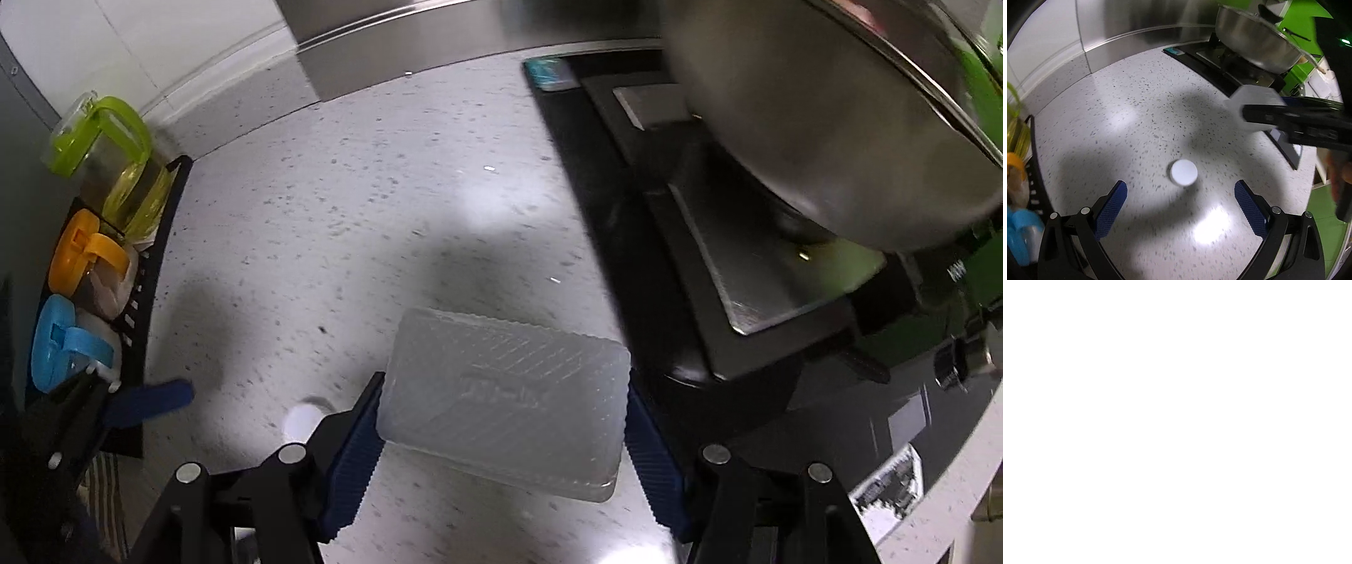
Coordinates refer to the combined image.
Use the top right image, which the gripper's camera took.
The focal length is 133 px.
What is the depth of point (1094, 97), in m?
0.19
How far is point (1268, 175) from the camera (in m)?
0.18
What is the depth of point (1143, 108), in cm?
19.3
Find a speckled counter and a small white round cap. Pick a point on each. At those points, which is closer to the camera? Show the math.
Speckled counter: pixel (1128, 120), depth ≈ 18.0 cm
Small white round cap: pixel (1183, 175), depth ≈ 15.0 cm
Depths: 15.0 < 18.0
Closer to the camera: small white round cap
